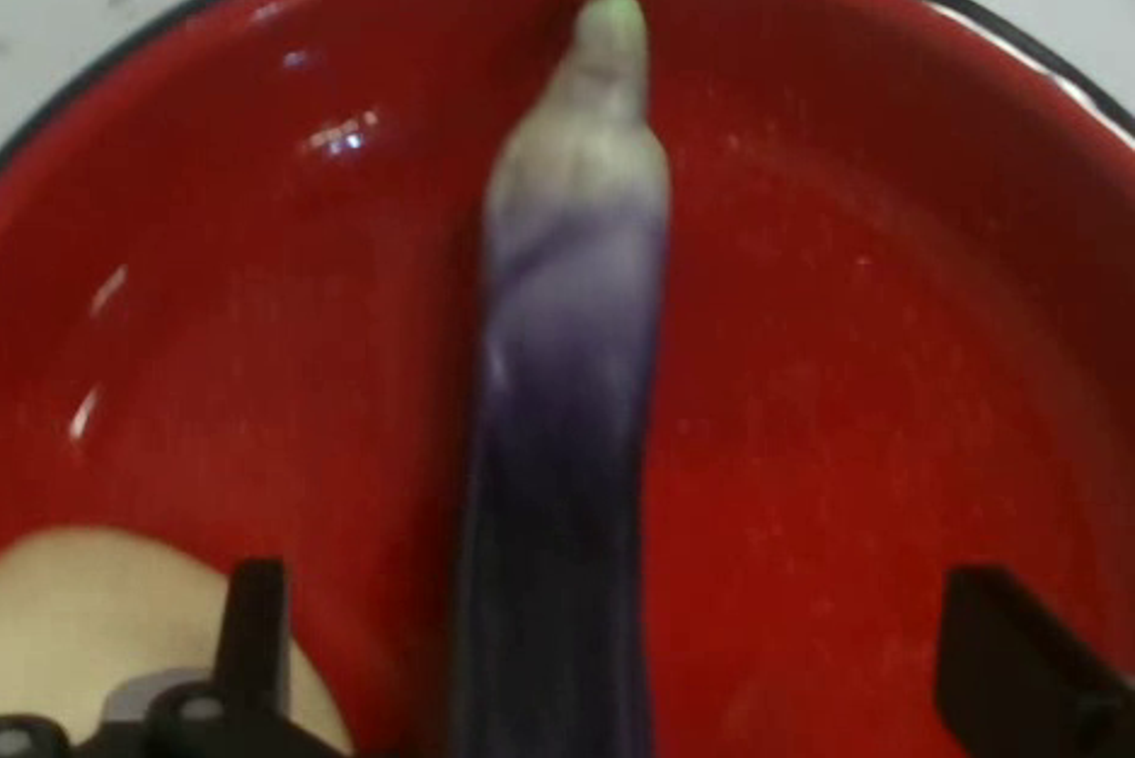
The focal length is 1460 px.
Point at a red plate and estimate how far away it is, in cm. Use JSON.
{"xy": [185, 323], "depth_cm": 27.5}
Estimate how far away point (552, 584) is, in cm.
24.6
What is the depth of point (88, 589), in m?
0.241
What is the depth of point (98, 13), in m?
0.279
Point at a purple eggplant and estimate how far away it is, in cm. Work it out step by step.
Position in the image: (550, 703)
Endpoints: (478, 411), (648, 415)
Apparent size = √((648 − 478)² + (415 − 411)²) = 170 px
Actual size ≈ 2.8 cm
Distance = focal length × actual size ÷ apparent size = 1460 × 2.8 ÷ 170 = 24.0 cm
